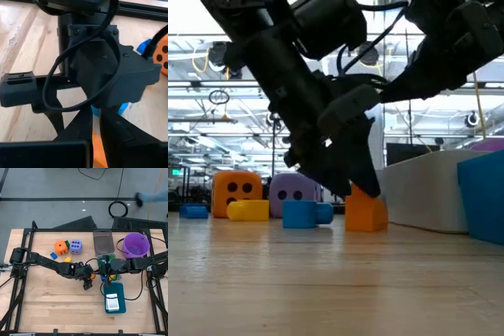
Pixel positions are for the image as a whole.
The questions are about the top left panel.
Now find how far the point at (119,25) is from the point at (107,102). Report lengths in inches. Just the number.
16.3

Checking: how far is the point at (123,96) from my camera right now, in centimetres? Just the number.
11.8

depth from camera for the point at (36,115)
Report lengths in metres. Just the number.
0.254

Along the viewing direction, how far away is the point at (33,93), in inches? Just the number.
5.3

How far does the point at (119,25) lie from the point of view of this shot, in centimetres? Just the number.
46.9

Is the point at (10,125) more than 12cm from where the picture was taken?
yep

